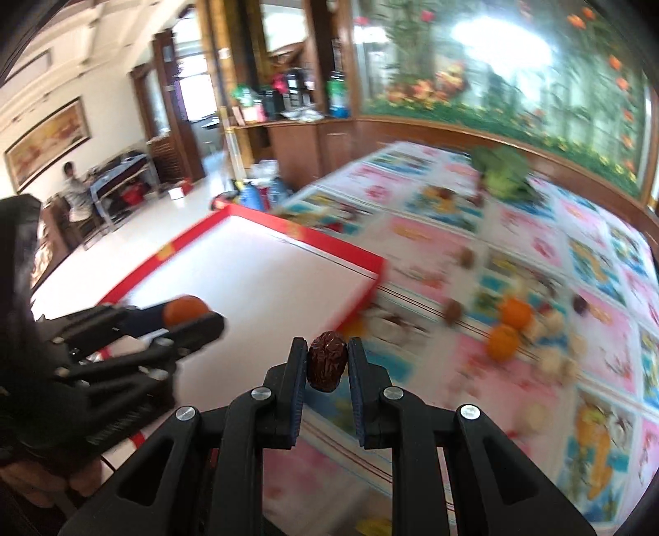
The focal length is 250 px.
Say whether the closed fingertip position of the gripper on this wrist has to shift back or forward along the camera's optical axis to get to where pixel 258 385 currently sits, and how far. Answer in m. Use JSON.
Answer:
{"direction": "forward", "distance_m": 0.044}

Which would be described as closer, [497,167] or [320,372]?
[320,372]

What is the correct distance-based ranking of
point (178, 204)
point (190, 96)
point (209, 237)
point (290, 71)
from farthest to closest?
point (190, 96) → point (178, 204) → point (290, 71) → point (209, 237)

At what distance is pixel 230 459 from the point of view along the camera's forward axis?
0.048 m

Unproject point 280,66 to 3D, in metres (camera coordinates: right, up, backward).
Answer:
(-0.364, 1.664, -1.450)

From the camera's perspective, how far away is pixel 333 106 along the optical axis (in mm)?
1236

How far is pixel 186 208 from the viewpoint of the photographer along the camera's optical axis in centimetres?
236.0

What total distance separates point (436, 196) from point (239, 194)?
2091 mm

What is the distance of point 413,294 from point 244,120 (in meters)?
1.952

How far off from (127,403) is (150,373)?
0.019m

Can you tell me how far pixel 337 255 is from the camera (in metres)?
0.263

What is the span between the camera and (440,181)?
431 millimetres

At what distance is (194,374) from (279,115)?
168.0 centimetres

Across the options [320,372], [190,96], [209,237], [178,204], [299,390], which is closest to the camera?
[299,390]

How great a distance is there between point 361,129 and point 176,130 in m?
2.739

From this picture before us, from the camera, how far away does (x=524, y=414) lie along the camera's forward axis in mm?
131

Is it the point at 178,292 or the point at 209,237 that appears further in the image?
the point at 209,237

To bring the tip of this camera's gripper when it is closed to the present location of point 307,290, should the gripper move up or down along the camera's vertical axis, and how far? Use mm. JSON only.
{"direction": "up", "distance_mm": 26}

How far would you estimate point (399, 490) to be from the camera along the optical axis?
41 millimetres

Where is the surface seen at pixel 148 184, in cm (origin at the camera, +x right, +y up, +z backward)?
(-268.1, 142.4, -294.7)

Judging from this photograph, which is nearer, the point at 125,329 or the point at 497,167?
the point at 125,329

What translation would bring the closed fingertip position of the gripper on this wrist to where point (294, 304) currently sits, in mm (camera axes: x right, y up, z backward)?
(-30, 14, -101)

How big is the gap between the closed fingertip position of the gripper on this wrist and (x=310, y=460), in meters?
0.083

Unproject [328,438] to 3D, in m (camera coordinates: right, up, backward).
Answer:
(0.001, -0.107, -0.148)

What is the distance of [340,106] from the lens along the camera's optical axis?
1.223 metres

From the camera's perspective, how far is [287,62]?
4.598 feet

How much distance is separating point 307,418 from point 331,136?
150.4 centimetres
